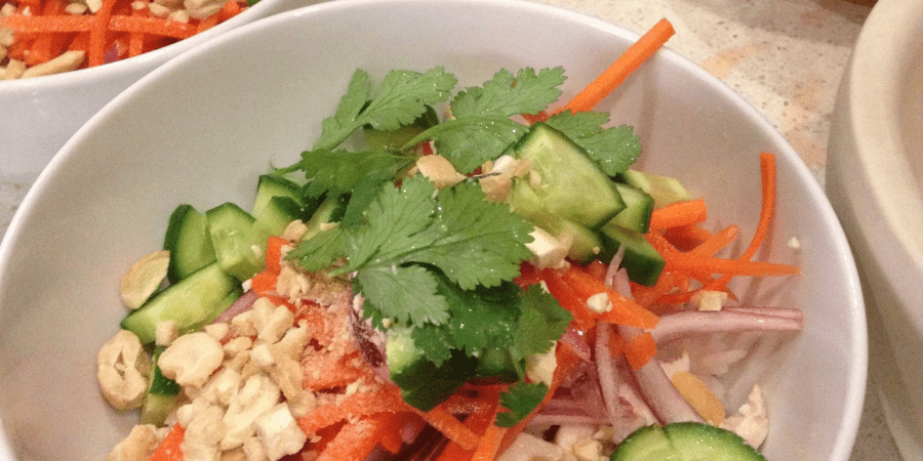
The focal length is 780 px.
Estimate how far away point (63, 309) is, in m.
0.15
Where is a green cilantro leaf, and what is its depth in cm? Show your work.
Location: (491, 117)
Endpoints: (403, 148), (563, 70)
Size in pixels = sqrt((563 - 403)^2 + (148 - 70)^2) = 178 px
Actual size ≈ 3.9 cm
Distance from the camera = focal length * actual size / size in pixels = 780 * 3.9 / 178 = 17.1 cm
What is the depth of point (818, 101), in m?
0.23
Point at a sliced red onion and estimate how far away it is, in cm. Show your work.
Location: (722, 323)
Endpoints: (650, 331), (802, 317)
Size in pixels = sqrt((802 - 650)^2 + (331 - 317)^2) = 153 px
Actual size ≈ 3.1 cm
Distance from the camera = focal length * actual size / size in pixels = 780 * 3.1 / 153 = 15.8 cm
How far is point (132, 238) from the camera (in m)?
0.17
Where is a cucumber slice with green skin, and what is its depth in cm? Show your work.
Location: (184, 303)
Endpoints: (125, 329), (236, 279)
Size in pixels = sqrt((236 - 125)^2 + (329 - 279)^2) = 122 px
Actual size ≈ 2.6 cm
Distance from the camera = focal length * actual size / size in pixels = 780 * 2.6 / 122 = 16.6 cm
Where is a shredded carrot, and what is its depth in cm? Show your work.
Location: (620, 68)
Endpoints: (556, 111), (671, 24)
Size in pixels = sqrt((671 - 556)^2 + (111 - 24)^2) = 144 px
Actual size ≈ 3.1 cm
Distance from the camera = focal length * actual size / size in pixels = 780 * 3.1 / 144 = 16.8 cm
